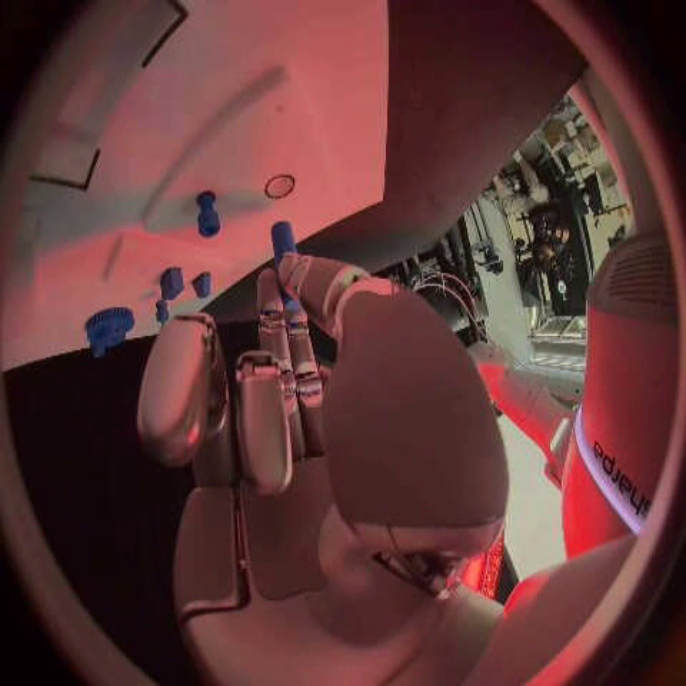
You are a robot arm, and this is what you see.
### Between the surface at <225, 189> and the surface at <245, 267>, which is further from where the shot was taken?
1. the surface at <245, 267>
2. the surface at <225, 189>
1

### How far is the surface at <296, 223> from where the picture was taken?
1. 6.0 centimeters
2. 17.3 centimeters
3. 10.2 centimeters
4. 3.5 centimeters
2

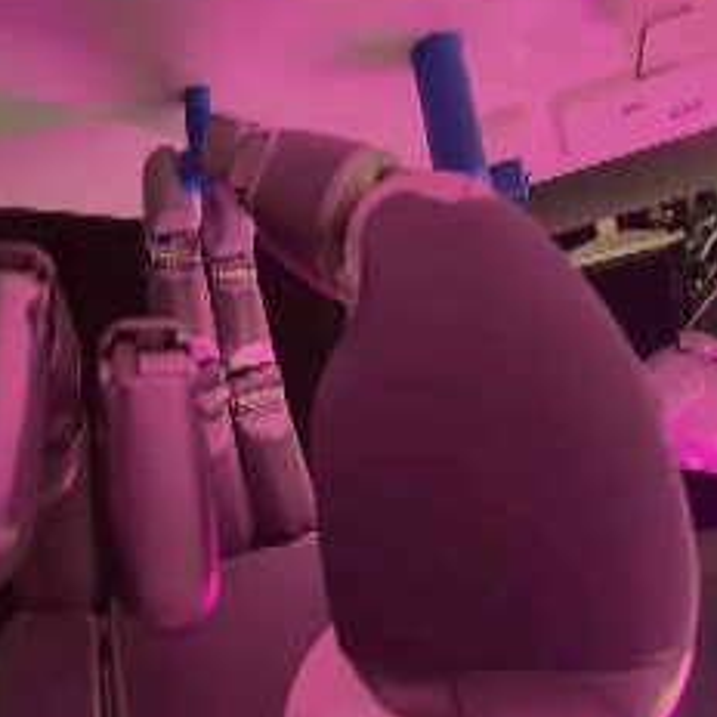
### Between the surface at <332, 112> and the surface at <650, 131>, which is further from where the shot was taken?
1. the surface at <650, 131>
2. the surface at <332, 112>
1

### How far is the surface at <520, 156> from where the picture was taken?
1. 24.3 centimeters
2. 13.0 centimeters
1

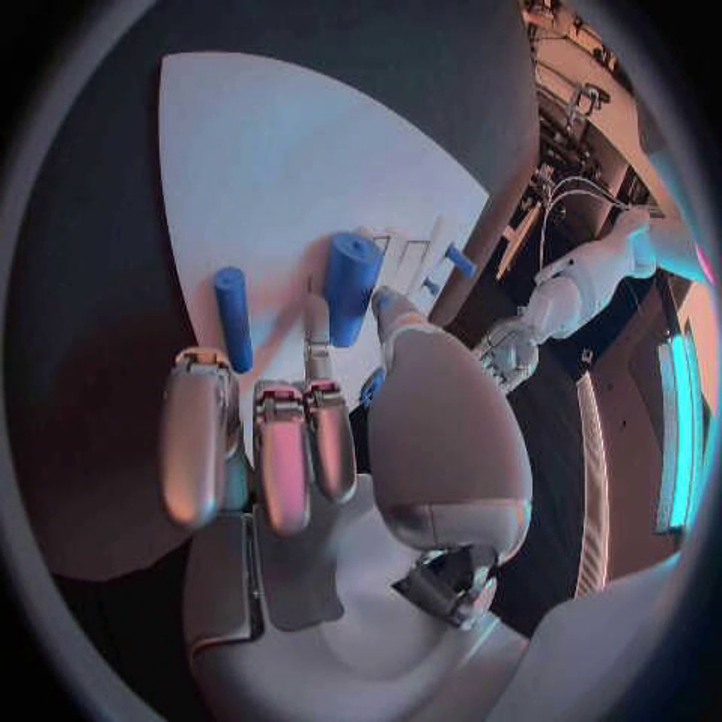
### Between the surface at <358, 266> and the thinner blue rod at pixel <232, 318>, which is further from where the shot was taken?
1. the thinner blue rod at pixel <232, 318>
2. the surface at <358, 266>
2

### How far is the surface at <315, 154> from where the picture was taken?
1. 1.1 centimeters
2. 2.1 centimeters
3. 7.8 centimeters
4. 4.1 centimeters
3

